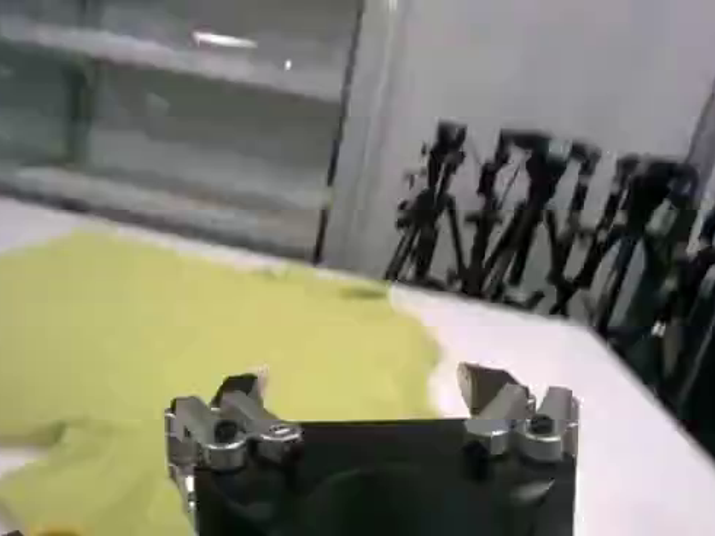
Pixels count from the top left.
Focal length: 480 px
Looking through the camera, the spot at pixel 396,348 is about 498 millimeters away.
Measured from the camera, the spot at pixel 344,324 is 525 millimeters away.
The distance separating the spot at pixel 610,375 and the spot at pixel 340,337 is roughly 301 millimeters.
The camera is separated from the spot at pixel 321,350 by 467 millimeters.
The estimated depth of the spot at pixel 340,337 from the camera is 499 millimeters.
